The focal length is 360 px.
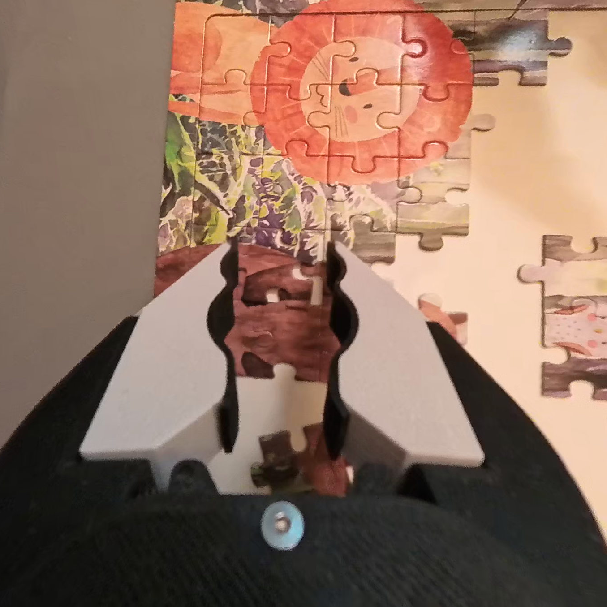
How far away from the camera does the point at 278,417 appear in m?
0.17

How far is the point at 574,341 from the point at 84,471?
18.1cm

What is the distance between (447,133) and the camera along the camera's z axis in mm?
161

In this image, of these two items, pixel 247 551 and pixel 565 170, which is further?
pixel 565 170

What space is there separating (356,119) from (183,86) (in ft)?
0.28

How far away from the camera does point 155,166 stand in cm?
16.6

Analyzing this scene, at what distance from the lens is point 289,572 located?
0.05 m

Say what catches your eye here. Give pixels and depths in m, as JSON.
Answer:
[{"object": "owl group", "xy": [599, 325], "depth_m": 0.161}, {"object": "puzzle board", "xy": [506, 171], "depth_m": 0.161}, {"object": "orange lion", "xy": [362, 92], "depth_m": 0.162}]

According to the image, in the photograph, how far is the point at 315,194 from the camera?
0.538ft

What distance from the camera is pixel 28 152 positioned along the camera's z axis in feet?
0.55

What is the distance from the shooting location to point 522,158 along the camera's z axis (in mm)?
161

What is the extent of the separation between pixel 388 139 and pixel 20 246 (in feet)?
0.61

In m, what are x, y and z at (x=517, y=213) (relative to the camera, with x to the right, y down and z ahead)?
(0.093, -0.041, 0.162)

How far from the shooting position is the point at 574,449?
162 mm

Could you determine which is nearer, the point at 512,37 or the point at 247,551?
the point at 247,551

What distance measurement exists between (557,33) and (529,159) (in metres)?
0.06

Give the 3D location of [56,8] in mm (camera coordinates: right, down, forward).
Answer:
(-128, -153, 166)
